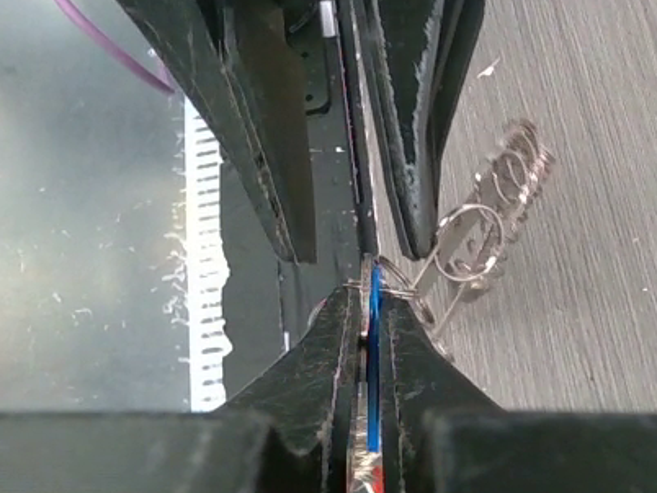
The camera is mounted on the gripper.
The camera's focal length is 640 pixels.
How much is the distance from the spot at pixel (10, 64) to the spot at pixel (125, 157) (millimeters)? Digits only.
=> 155
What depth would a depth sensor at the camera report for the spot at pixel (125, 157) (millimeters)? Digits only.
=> 517
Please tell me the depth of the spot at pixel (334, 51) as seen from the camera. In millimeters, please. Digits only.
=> 507
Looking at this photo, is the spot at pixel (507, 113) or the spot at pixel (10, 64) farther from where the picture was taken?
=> spot at pixel (10, 64)
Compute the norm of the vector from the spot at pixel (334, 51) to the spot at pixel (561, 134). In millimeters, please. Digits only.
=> 189
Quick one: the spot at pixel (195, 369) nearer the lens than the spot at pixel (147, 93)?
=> yep
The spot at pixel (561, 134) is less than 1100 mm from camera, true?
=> yep
